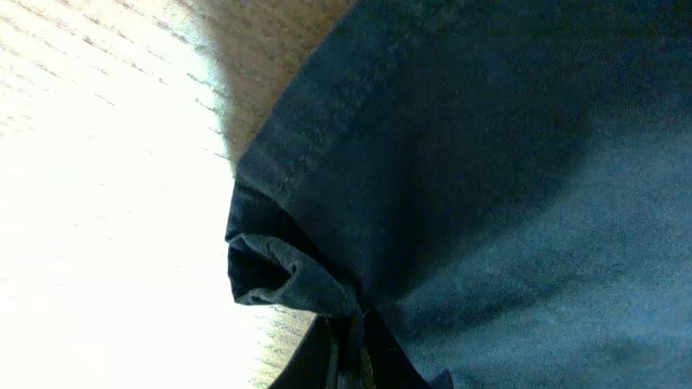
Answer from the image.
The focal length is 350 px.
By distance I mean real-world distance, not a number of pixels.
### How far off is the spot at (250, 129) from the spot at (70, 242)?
Roughly 0.059 m.

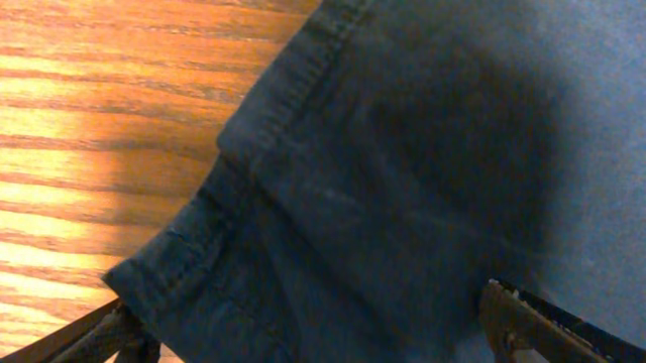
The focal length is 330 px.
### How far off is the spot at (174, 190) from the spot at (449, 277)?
Roughly 0.087 m.

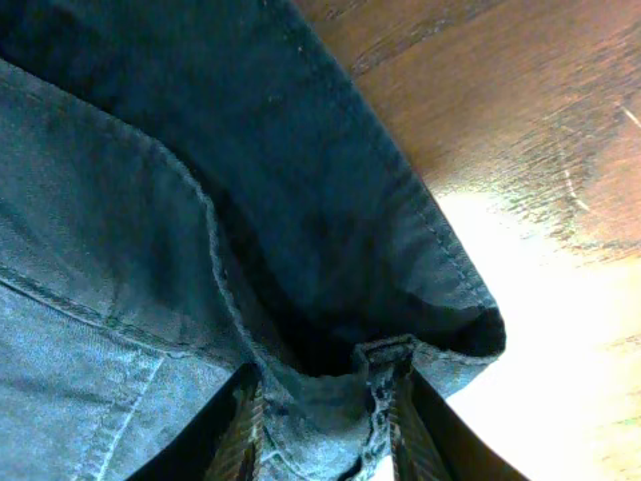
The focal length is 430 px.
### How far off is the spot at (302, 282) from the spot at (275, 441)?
Roughly 0.044 m.

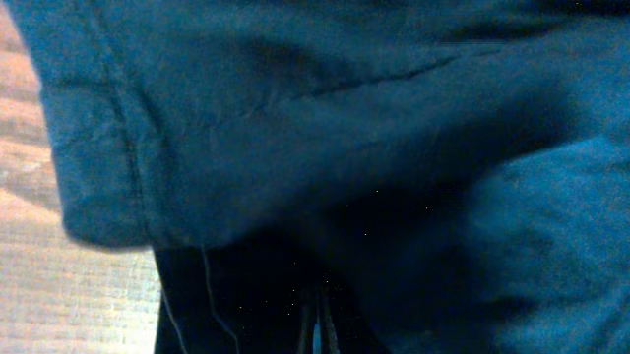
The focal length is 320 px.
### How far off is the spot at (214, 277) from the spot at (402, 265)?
Roughly 0.058 m.

